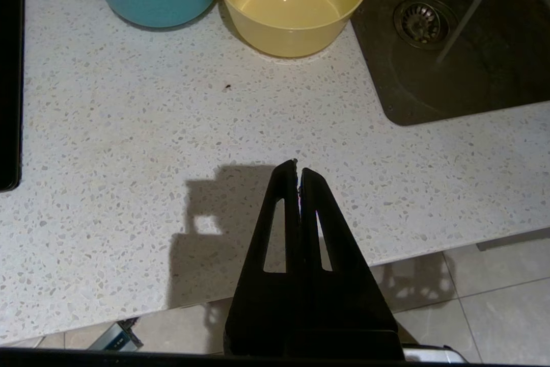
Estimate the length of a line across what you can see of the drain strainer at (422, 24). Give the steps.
Physical span ≈ 5.9 cm
Endpoints: (394, 24), (457, 24)
Span in pixels = 457 − 394 = 63 px
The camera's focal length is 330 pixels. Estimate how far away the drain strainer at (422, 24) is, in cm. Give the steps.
Depth = focal length × physical span ÷ span in pixels = 330 × 5.9 ÷ 63 = 30.9 cm
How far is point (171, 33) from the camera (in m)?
0.30
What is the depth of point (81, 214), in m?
0.24
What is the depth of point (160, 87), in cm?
27.9
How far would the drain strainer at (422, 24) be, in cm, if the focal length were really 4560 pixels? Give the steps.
Depth = focal length × physical span ÷ span in pixels = 4560 × 5.9 ÷ 63 = 427.0 cm
